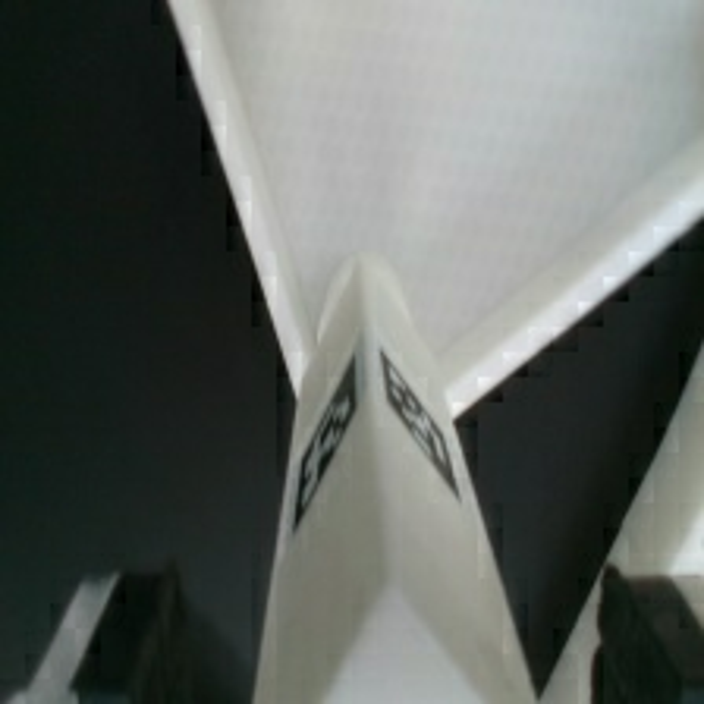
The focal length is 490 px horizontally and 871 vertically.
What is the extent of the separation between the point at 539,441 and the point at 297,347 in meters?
0.101

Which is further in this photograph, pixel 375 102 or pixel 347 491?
pixel 375 102

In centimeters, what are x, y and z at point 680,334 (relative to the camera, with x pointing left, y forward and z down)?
(-12.5, 19.3, -0.3)

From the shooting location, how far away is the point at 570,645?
20.8 cm

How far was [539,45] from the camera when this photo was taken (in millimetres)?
179

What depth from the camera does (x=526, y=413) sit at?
199mm

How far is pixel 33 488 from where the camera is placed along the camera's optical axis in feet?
0.686

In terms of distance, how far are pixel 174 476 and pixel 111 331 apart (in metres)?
0.041

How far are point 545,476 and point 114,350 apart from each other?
0.577ft

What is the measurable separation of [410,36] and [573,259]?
0.243 ft

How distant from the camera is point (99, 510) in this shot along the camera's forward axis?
20.9 centimetres

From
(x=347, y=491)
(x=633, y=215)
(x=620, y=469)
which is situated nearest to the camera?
(x=347, y=491)

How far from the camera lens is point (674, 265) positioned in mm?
190

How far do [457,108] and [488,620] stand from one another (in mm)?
130

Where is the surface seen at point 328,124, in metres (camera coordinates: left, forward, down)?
(0.011, 0.185, -0.047)

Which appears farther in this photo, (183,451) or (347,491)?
(183,451)

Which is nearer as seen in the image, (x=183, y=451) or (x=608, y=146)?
(x=608, y=146)

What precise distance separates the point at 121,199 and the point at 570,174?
170mm

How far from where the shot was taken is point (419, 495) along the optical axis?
80mm

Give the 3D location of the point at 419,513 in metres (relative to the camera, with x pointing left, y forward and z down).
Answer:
(-0.010, 0.075, 0.014)

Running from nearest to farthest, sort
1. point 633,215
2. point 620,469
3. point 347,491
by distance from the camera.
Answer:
point 347,491
point 633,215
point 620,469

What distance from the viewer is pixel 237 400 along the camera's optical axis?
0.661ft

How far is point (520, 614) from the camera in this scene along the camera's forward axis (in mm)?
210
